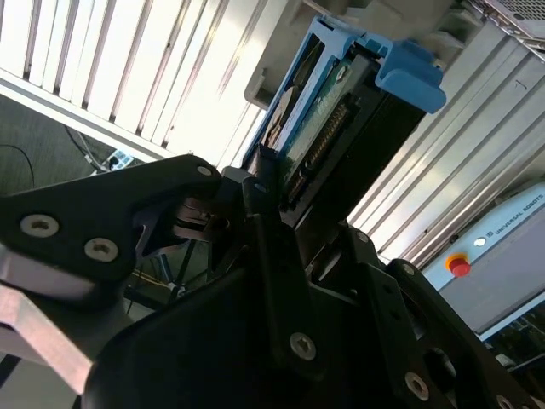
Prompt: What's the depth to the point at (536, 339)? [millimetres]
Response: The point at (536, 339) sits about 1781mm away.

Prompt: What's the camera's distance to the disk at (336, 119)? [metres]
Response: 0.110m, roughly.

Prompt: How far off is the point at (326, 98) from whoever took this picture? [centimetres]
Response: Maybe 12.5cm.

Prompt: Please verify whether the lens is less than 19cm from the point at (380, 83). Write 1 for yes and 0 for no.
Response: 1

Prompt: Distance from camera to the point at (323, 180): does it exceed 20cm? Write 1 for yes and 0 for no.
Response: 0

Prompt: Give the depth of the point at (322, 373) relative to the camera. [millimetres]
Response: About 61mm from the camera.

